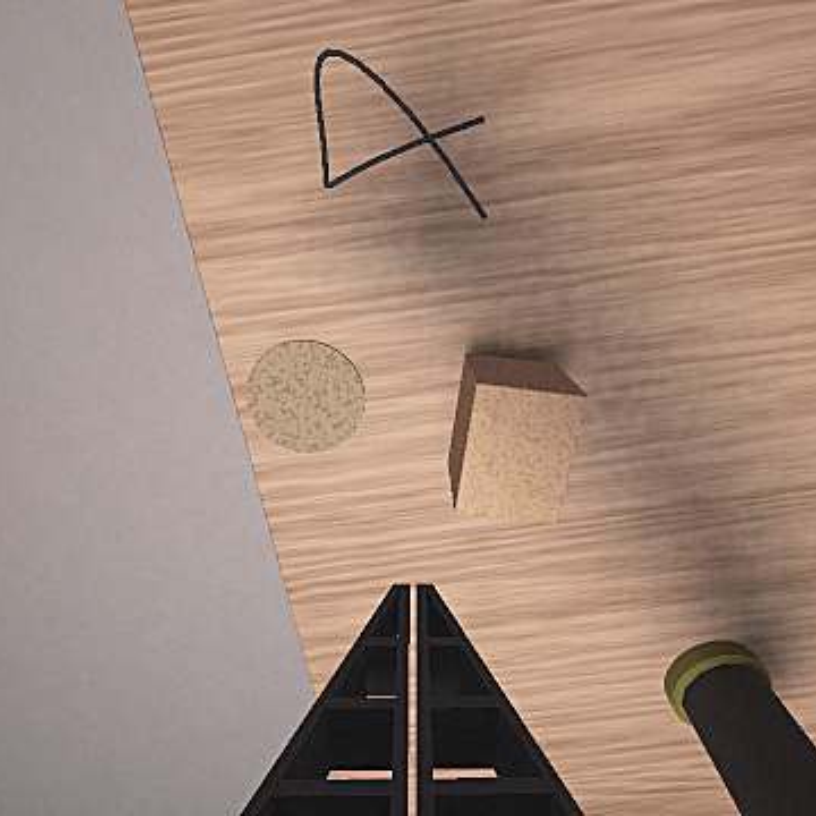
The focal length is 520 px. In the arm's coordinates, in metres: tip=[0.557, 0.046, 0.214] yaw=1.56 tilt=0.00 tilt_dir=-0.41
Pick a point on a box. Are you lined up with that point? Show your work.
Box: at (513, 438)
Where the gripper would land: (414, 315)
Offset right in the picture ≈ 0.061 m
Offset up in the picture ≈ -0.063 m
Picture right, in the arm's axes = (cos(yaw), sin(yaw)) = (cos(1.56), sin(1.56)) = (0.011, 1.000)
Picture up, in the arm's axes = (-sin(yaw), cos(yaw)) = (-1.000, 0.011)
Move = offset right × picture right + offset up × picture up = 0.061 × (0.011, 1.000) + (-0.063) × (-1.000, 0.011) = (0.064, 0.060) m
Target = tip + move = (0.557, 0.046) + (0.064, 0.060) = (0.621, 0.106) m
Length of the move = √(0.064² + 0.060²) = 0.088 m
Lined up (within 0.02 m)? 0.088 ≥ 0.02, so no
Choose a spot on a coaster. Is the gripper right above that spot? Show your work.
Coaster: at (304, 395)
Where the gripper would land: (414, 315)
Offset right in the picture ≈ -0.081 m
Offset up in the picture ≈ -0.060 m
Picture right, in the arm's axes = (cos(yaw), sin(yaw)) = (cos(1.56), sin(1.56)) = (0.011, 1.000)
Picture up, in the arm's axes = (-sin(yaw), cos(yaw)) = (-1.000, 0.011)
Move = offset right × picture right + offset up × picture up = -0.081 × (0.011, 1.000) + (-0.060) × (-1.000, 0.011) = (0.059, -0.082) m
Target = tip + move = (0.557, 0.046) + (0.059, -0.082) = (0.616, -0.036) m
Length of the move = √(0.059² + (-0.082)²) = 0.101 m
Lined up (within 0.02 m)? 0.101 ≥ 0.02, so no
